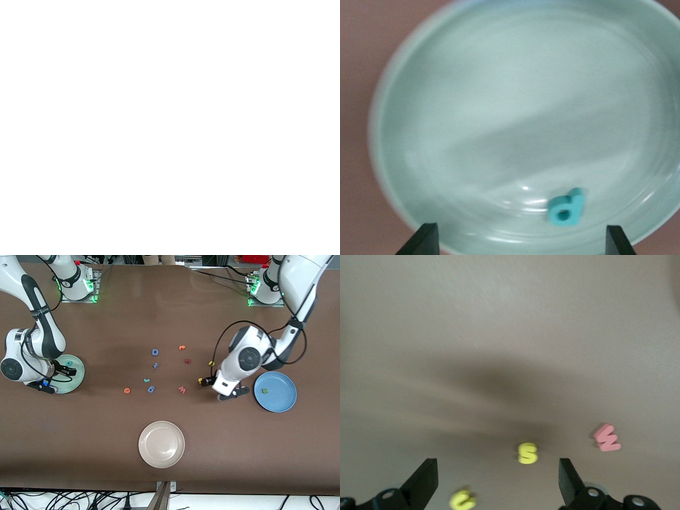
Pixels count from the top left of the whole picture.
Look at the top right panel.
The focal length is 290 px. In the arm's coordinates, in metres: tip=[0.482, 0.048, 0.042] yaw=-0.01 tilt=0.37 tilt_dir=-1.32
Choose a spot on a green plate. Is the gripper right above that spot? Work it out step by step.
Green plate: at (393, 95)
Spot straight below the gripper: (521, 183)
Gap right in the image ~ -0.063 m
Gap up in the image ~ 0.075 m
Image right, in the arm's axes = (cos(yaw), sin(yaw)) = (cos(-0.01), sin(-0.01)) = (1.000, -0.010)
Image up, in the arm's axes = (-sin(yaw), cos(yaw)) = (0.010, 1.000)
Move = gap right * image right + gap up * image up = -0.063 * (1.000, -0.010) + 0.075 * (0.010, 1.000) = (-0.062, 0.076) m
Goal = tip + move = (0.482, 0.048) + (-0.062, 0.076) = (0.420, 0.124) m
Length of the move = sqrt((-0.062)**2 + 0.076**2) = 0.098 m
Lined up (within 0.02 m)? 0.098 >= 0.02, so no
